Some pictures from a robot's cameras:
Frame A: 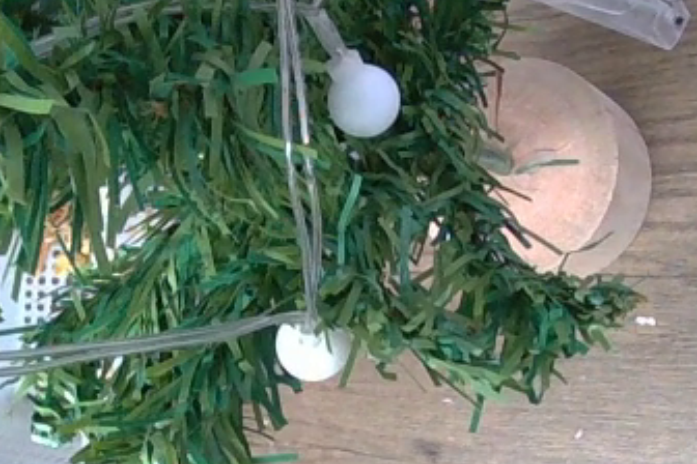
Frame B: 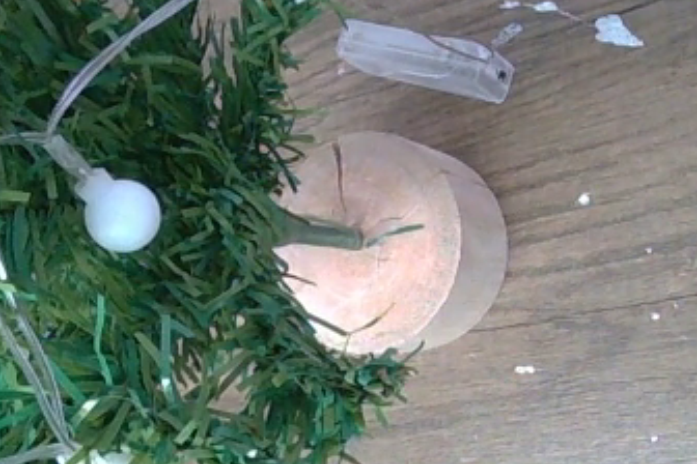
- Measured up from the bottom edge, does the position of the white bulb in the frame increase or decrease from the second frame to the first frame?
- increase
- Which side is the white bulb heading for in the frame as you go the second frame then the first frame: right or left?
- right
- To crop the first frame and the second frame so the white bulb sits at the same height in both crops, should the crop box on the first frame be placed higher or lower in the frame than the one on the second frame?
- higher
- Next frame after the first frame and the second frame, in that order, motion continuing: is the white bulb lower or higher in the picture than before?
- lower
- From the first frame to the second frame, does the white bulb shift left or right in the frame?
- left
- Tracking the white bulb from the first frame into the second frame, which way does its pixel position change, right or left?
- left
